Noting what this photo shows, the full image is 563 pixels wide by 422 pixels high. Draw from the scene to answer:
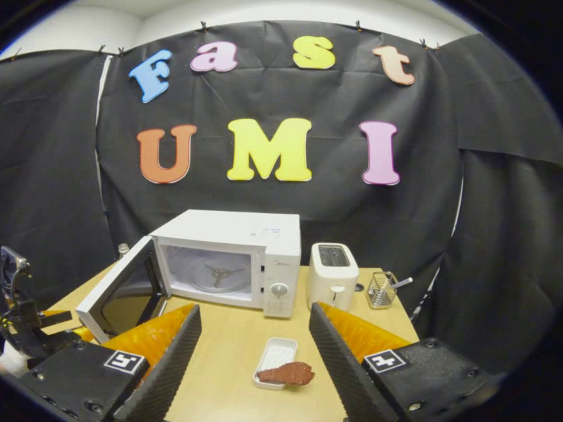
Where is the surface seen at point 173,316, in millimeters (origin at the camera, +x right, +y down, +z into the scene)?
(-65, 74, 109)

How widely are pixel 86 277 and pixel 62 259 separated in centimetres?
17.7

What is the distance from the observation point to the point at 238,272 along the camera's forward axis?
0.704 metres

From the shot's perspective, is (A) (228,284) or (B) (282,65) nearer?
(A) (228,284)

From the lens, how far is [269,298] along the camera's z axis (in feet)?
1.753

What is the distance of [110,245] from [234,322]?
96.9cm

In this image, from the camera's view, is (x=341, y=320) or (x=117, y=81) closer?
(x=341, y=320)

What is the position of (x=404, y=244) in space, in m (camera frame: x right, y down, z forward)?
(0.606, 0.173, 0.945)

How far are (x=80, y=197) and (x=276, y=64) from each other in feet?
3.843

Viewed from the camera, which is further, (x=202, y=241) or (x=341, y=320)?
(x=202, y=241)

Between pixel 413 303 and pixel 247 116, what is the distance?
143.5 cm

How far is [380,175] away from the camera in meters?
0.891

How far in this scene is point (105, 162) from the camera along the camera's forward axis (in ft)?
2.889

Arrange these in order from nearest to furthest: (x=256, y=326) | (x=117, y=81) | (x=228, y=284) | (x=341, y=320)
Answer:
1. (x=341, y=320)
2. (x=256, y=326)
3. (x=228, y=284)
4. (x=117, y=81)

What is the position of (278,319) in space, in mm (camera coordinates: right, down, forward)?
(2, 350, 560)

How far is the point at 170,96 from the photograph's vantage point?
2.693ft

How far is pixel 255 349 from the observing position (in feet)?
1.428

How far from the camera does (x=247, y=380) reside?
33.7 centimetres

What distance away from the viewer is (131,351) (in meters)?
0.063

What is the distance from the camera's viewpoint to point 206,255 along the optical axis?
30.72 inches

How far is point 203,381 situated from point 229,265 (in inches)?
18.49

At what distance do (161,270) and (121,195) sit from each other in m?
0.688

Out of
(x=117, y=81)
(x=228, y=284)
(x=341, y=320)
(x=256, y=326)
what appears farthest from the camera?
(x=117, y=81)
